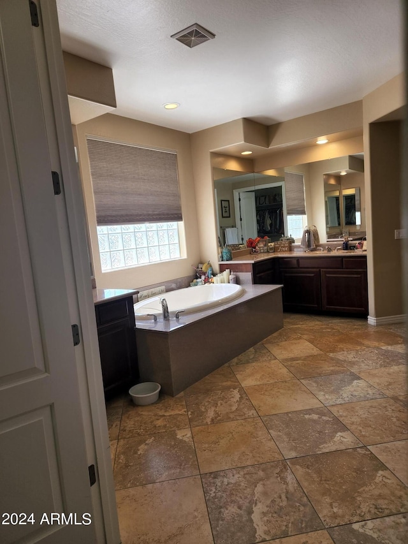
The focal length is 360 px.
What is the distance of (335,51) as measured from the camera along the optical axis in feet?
9.62

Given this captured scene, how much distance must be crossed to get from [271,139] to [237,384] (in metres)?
3.48

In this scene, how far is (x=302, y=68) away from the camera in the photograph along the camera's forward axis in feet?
10.5

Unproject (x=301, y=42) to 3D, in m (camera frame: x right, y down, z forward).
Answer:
(0.75, -1.76, 2.74)

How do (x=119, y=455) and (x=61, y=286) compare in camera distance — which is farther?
(x=119, y=455)

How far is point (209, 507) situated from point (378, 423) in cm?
123

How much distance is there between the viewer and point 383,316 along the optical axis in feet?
14.0

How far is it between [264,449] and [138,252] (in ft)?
9.45

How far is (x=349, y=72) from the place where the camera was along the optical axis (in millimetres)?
3357

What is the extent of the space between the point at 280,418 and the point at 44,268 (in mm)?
1863

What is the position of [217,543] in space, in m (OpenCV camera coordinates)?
(0.06, 1.14, 1.50)

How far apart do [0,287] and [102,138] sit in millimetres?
3070

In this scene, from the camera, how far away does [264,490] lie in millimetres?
1774

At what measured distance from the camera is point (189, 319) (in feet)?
10.1

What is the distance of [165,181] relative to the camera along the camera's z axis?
15.1 ft

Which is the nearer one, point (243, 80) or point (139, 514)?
point (139, 514)

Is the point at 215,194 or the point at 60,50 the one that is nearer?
the point at 60,50

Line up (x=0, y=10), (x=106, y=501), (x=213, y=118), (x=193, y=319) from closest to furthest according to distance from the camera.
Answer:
(x=0, y=10)
(x=106, y=501)
(x=193, y=319)
(x=213, y=118)

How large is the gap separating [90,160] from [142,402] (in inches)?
97.9

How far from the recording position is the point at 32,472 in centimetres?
126

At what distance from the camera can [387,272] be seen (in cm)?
422

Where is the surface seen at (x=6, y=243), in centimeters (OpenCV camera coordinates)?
(-66, -9, 119)

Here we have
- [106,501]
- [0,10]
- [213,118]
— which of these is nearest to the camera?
[0,10]
